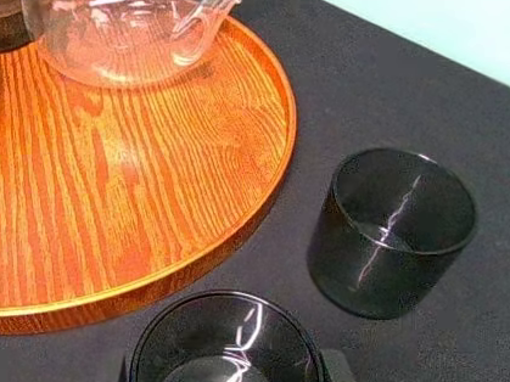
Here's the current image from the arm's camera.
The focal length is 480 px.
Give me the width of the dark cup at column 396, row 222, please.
approximately 6.1 centimetres
